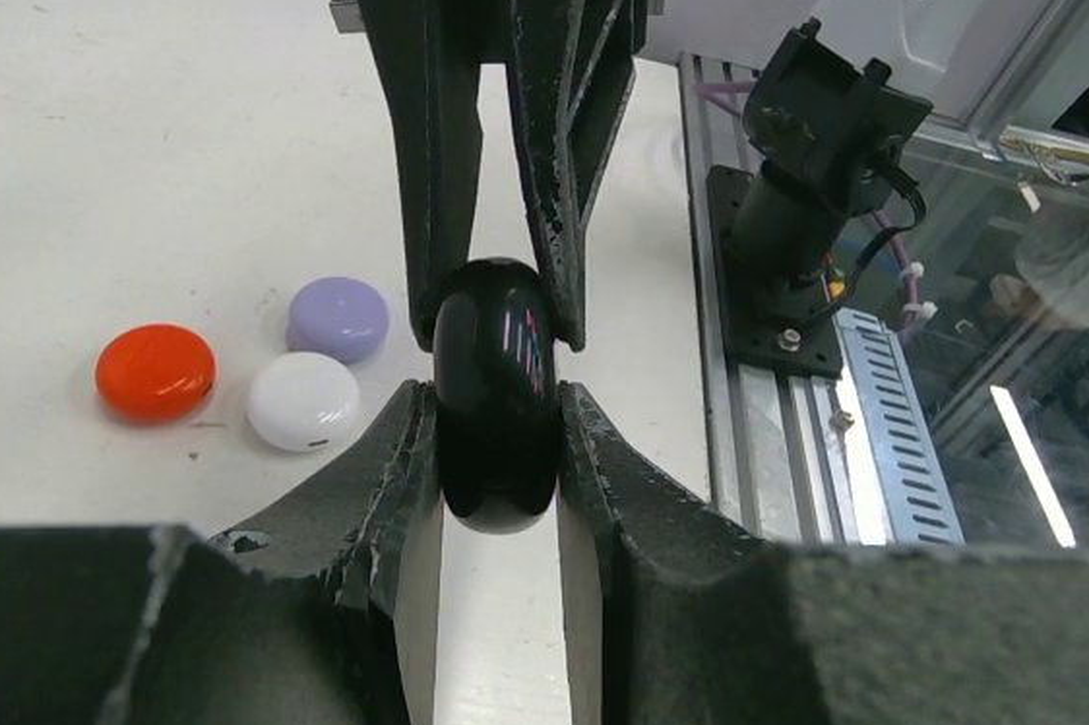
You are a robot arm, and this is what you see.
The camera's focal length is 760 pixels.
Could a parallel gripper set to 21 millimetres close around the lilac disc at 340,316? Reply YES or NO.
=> NO
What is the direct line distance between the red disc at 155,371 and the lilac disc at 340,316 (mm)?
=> 86
